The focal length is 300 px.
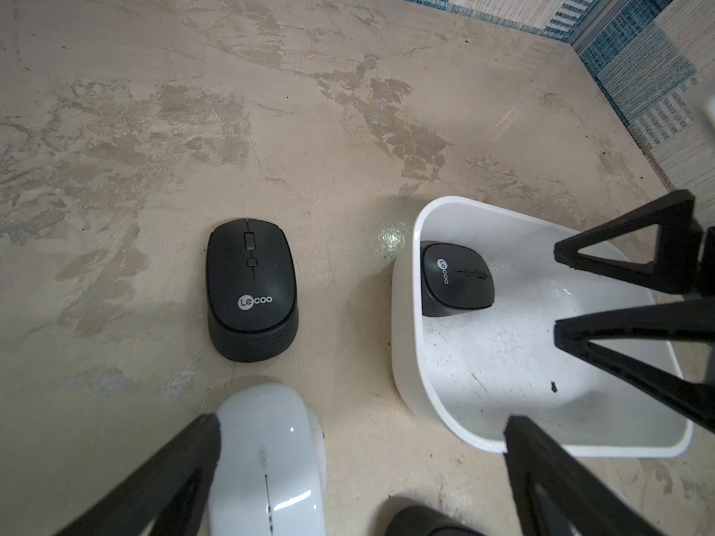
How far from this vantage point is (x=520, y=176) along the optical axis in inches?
14.62

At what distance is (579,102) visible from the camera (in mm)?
507

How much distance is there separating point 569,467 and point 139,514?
0.095m

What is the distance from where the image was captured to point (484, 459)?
0.740 feet

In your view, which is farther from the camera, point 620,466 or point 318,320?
point 620,466

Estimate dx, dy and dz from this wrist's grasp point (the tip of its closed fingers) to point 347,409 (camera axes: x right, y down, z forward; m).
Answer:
(-0.010, 0.044, 0.114)

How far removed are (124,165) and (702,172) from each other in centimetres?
85.6

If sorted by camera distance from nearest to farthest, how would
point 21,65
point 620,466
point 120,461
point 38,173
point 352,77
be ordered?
1. point 120,461
2. point 38,173
3. point 21,65
4. point 620,466
5. point 352,77

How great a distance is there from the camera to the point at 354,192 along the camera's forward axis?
0.925 ft

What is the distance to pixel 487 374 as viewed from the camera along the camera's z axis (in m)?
0.252

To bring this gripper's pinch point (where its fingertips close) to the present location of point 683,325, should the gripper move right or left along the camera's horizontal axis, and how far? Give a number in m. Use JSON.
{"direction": "right", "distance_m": 0.132}

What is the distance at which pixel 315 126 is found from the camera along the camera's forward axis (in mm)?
298

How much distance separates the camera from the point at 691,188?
20.99 inches

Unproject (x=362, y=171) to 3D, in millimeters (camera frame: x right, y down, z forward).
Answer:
(5, -90, 295)

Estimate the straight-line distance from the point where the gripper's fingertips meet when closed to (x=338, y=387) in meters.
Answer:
0.123

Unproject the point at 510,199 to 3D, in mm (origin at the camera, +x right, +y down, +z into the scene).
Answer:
(182, -76, 348)

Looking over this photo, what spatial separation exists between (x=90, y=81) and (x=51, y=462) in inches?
10.01

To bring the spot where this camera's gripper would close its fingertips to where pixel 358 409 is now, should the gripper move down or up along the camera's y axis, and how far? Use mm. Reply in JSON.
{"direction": "down", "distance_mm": 44}

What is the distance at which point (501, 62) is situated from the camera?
471 millimetres

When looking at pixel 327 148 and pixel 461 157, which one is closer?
pixel 327 148

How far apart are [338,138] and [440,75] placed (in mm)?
208

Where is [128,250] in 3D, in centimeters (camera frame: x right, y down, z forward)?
(-15.4, -1.1, 20.7)

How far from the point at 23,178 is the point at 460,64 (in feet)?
1.603

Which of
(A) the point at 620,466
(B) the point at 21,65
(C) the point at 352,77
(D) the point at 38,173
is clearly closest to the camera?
(D) the point at 38,173

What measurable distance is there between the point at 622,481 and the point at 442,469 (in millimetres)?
178

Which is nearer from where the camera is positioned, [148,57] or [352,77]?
[148,57]

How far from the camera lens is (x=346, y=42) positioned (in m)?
0.364
